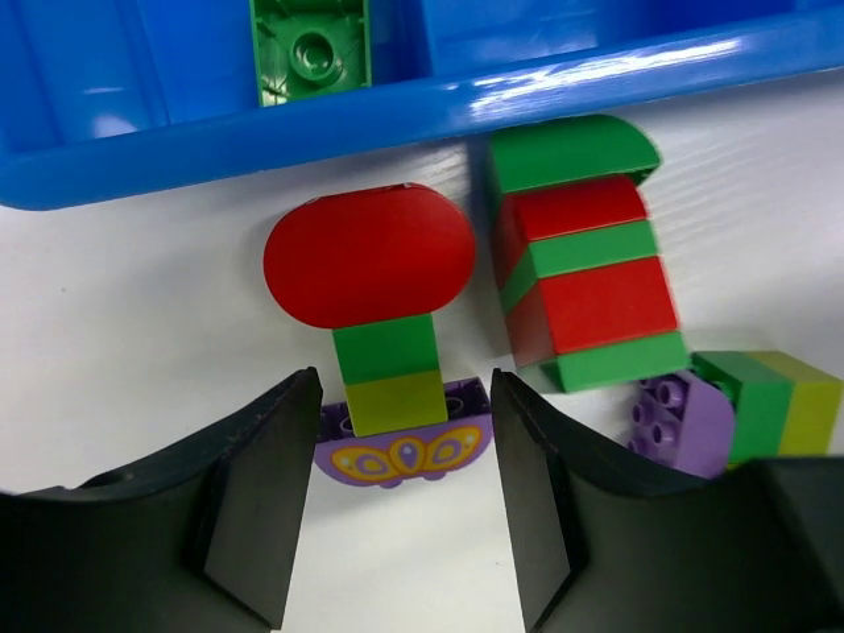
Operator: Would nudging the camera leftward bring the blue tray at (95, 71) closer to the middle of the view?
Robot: Yes.
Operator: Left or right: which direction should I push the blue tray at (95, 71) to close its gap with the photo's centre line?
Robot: Right.
